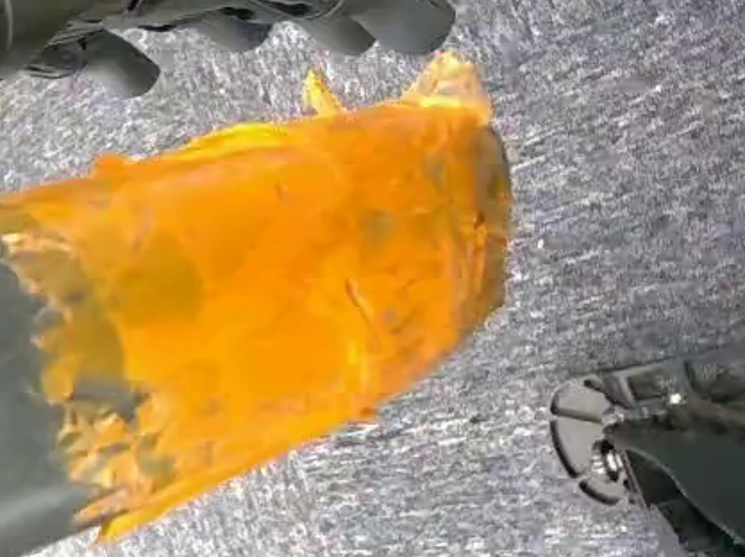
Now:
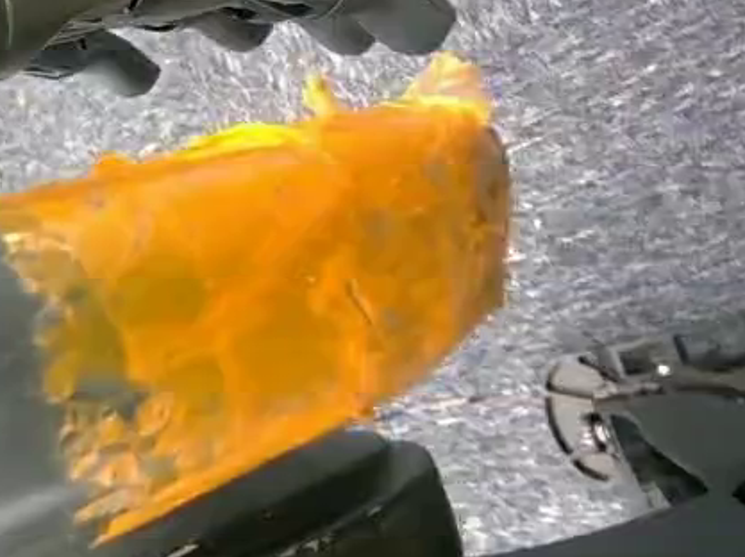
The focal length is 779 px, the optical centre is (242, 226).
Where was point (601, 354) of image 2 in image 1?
[607, 378]
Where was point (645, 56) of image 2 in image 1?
[652, 76]
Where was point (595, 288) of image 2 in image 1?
[600, 310]
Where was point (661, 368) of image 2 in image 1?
[673, 397]
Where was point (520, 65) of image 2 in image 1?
[522, 82]
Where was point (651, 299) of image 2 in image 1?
[657, 321]
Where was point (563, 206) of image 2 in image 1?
[567, 226]
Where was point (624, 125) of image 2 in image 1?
[630, 146]
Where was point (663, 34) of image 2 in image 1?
[670, 54]
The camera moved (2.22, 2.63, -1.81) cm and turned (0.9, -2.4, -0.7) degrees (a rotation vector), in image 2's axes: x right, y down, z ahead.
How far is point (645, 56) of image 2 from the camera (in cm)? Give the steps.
In image 1: (652, 76)
Lens distortion: small
With the camera's turn undone = (652, 76) rotated by (-0.9, 2.4, 0.7) degrees = (695, 91)
Disparity in x = 695 − 645 = 50 px
Pixels from centre = 695 − 242 = 453 px
Depth = (focal length × move right − pixels from centre × move ahead) / disparity = (779 × 2.22 − 453 × (-1.81)) / 50 = (1729.38 − (-819.93)) / 50 = 2549.31 / 50 = 51.0 cm
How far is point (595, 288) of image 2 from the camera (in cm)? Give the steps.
In image 1: (600, 310)
Lens distortion: small
With the camera's turn undone = (600, 310) rotated by (-0.9, 2.4, 0.7) degrees = (640, 329)
Disparity in x = 640 − 595 = 45 px
Pixels from centre = 640 − 242 = 398 px
Depth = (focal length × move right − pixels from centre × move ahead) / disparity = (779 × 2.22 − 398 × (-1.81)) / 45 = (1729.38 − (-720.38)) / 45 = 2449.76 / 45 = 54.4 cm
